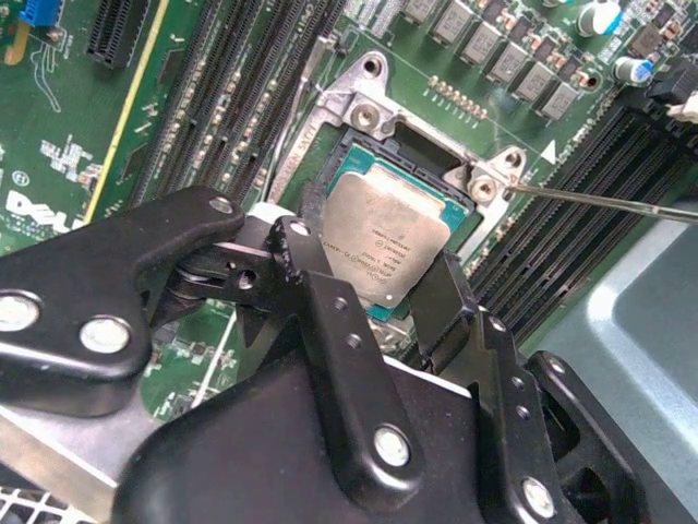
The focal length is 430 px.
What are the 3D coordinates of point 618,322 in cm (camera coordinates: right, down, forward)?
(10.3, 2.4, 16.3)

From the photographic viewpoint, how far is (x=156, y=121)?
129mm

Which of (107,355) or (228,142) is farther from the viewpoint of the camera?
(228,142)

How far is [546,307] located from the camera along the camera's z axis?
17.5 centimetres

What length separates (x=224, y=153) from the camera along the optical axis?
0.139m

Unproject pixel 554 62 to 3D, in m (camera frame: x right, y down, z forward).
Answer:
(0.064, -0.061, 0.132)

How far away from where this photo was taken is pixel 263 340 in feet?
0.324

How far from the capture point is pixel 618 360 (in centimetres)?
15.3

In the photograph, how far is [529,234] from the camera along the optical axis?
0.160 metres

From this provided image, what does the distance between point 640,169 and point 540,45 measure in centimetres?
5.9

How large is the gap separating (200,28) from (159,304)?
0.260 ft

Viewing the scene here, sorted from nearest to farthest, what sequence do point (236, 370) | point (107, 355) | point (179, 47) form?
point (107, 355) → point (179, 47) → point (236, 370)

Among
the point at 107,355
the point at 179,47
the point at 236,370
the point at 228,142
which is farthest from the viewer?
the point at 236,370

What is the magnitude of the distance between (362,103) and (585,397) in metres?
0.100

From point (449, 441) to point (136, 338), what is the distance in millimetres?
54

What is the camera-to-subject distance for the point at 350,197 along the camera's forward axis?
0.138 metres

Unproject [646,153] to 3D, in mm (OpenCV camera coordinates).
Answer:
(103, -37, 146)

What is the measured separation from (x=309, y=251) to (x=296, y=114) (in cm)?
5.4

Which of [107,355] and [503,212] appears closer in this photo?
[107,355]

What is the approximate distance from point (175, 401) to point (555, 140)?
0.187 metres

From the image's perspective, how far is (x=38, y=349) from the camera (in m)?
0.052

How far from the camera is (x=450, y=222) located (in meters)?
0.147
